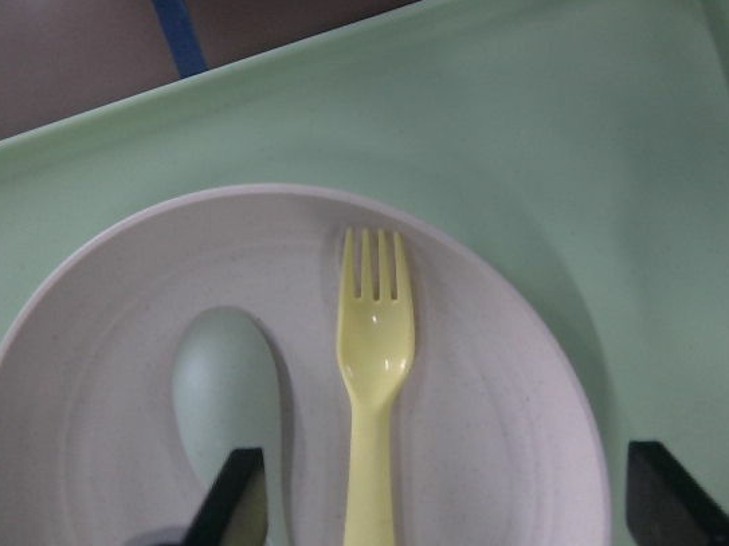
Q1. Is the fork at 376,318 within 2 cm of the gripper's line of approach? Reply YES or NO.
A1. NO

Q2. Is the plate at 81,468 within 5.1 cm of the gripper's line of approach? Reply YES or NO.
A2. NO

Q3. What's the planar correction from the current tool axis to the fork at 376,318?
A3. Shift 1.9 cm left and 2.8 cm up.

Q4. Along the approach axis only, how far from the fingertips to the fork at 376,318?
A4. Estimated 4.0 cm.

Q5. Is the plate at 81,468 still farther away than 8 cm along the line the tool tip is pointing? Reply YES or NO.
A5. NO

